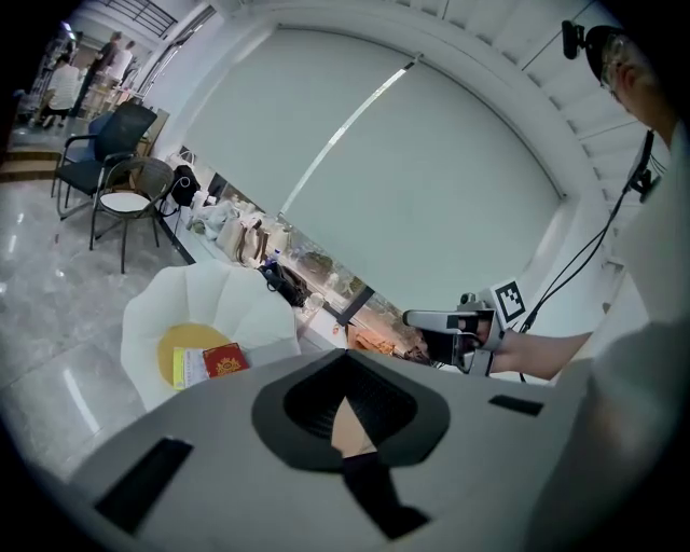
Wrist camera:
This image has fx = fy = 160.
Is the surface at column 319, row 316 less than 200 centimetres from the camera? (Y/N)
Y.
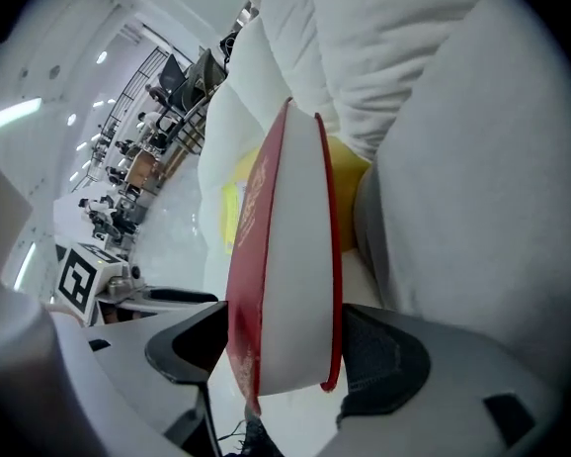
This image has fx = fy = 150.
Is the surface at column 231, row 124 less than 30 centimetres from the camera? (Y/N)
N.
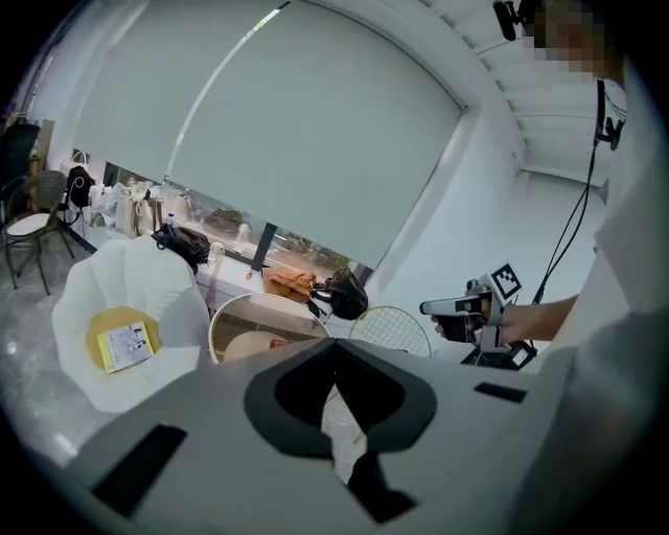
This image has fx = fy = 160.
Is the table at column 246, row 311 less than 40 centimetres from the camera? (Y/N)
N.
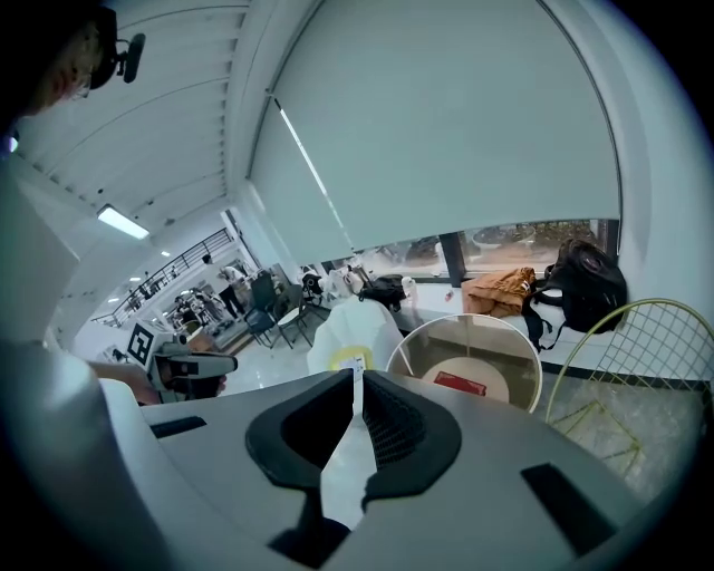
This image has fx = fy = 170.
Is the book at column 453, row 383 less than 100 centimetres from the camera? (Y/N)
Y.
